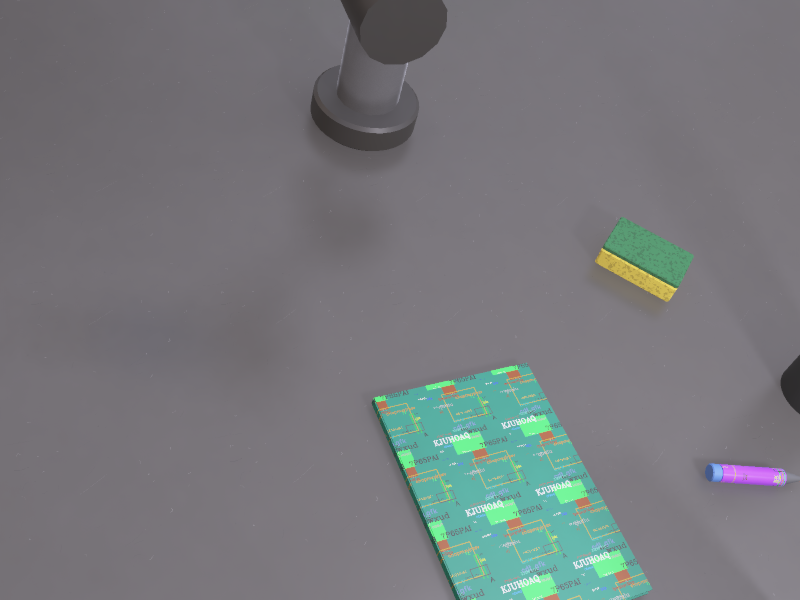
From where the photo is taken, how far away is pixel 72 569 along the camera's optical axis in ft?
2.325

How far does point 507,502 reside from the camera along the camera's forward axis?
81.3 cm

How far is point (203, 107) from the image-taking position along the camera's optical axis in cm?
107.3

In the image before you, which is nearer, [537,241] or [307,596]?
[307,596]

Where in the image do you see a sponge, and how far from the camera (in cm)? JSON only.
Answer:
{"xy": [644, 259], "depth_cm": 101.8}

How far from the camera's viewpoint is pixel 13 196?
0.930m

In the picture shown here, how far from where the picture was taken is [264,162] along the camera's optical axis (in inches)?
40.77

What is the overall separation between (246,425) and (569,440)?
30.0cm

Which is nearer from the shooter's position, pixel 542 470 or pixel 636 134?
pixel 542 470

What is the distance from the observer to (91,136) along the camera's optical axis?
1.006 meters

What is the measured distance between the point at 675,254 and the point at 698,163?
0.735ft

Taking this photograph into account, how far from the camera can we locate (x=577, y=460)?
0.856 meters

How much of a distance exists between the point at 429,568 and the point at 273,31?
734mm

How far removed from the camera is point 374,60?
1.014 metres

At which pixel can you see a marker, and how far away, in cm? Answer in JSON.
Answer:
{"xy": [749, 475], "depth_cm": 87.8}

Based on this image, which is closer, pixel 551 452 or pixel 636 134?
pixel 551 452

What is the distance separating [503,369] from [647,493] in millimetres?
177

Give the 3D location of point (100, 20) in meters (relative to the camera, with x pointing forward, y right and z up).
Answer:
(1.135, -0.368, 0.343)

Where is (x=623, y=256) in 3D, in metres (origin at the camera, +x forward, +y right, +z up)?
(1.015, 0.245, 0.048)
